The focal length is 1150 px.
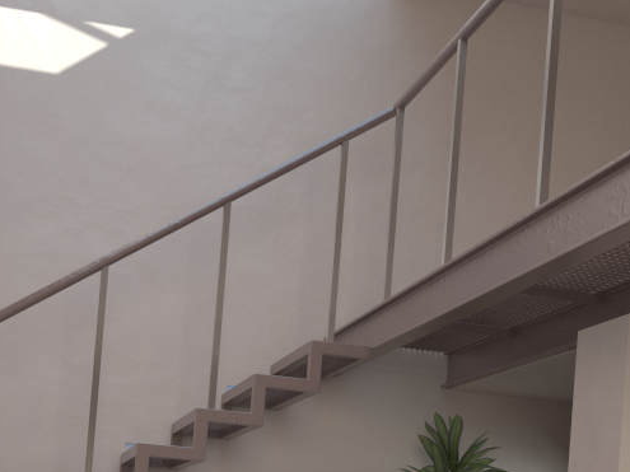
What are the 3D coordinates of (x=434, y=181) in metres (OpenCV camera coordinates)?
(0.67, -0.29, 6.73)

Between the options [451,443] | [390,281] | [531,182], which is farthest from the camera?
[531,182]

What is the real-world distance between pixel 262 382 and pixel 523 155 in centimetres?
242

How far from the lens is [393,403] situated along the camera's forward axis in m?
6.37

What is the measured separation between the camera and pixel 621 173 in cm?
337

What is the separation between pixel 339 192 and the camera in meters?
5.60

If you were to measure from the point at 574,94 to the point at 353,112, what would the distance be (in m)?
1.34

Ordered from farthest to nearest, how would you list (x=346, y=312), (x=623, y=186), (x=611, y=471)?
(x=346, y=312), (x=611, y=471), (x=623, y=186)

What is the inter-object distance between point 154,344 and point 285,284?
2.60ft

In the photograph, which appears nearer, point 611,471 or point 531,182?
point 611,471

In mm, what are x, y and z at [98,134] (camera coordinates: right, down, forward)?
(-1138, -515, 6319)

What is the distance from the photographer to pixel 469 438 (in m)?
6.43

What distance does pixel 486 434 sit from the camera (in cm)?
646

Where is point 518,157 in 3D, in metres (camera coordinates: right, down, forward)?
(1.16, -0.42, 6.89)

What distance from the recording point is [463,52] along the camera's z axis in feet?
16.2

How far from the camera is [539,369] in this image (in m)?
5.58

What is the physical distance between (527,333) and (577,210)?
1988mm

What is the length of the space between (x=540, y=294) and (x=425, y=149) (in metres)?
2.11

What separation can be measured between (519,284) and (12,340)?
302 centimetres

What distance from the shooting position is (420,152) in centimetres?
675

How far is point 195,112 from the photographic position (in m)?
6.48

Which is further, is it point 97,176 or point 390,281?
point 97,176

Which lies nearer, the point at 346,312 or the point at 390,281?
the point at 390,281
